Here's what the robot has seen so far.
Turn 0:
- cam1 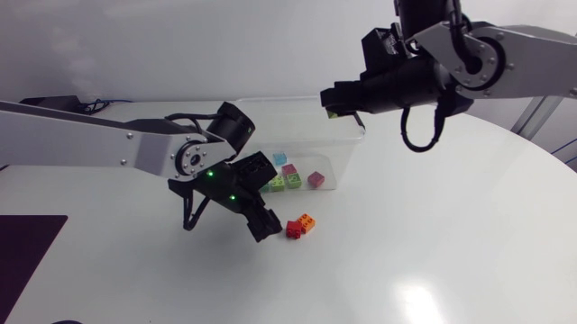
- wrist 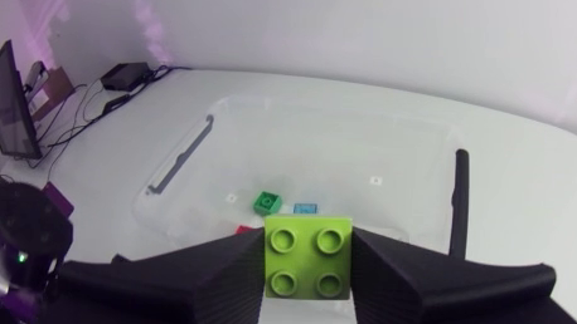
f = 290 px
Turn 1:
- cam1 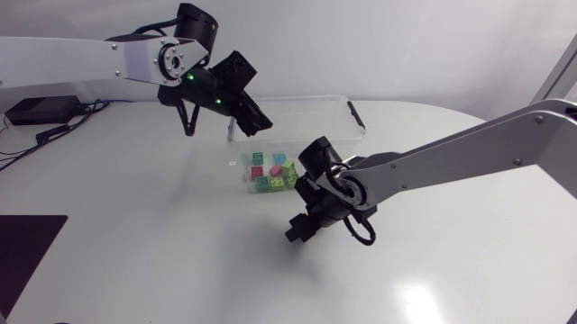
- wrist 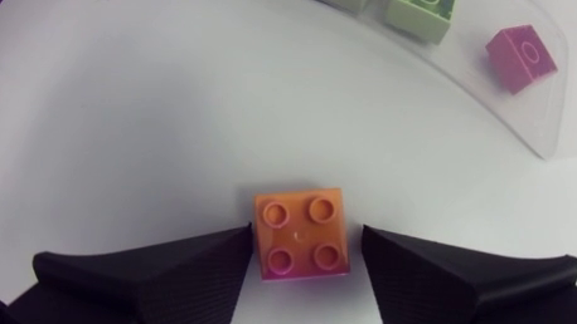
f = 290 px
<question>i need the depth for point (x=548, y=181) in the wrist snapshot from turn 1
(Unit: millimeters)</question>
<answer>111</answer>
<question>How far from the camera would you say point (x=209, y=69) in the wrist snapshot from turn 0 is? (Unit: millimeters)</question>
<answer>850</answer>
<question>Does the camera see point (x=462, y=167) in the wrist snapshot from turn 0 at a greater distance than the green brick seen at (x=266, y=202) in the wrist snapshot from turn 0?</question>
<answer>no</answer>
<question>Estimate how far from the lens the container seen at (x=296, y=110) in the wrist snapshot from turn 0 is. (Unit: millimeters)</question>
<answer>308</answer>
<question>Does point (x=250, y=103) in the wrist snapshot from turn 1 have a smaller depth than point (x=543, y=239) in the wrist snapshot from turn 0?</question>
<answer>yes</answer>
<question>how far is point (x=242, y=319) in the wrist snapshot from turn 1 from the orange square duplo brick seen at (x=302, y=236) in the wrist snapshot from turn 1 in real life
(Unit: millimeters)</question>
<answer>50</answer>
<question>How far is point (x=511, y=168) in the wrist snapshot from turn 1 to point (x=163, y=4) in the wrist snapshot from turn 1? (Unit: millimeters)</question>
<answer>228</answer>
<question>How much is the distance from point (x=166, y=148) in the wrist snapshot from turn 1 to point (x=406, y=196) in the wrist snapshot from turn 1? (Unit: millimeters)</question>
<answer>112</answer>
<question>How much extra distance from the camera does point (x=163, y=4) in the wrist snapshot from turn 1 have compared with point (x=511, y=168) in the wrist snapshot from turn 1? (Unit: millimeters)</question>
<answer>39</answer>
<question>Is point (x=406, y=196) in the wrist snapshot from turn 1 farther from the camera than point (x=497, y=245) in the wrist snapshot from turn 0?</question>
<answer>no</answer>
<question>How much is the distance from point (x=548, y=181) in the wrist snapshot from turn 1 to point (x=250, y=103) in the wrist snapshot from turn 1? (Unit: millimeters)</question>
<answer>169</answer>
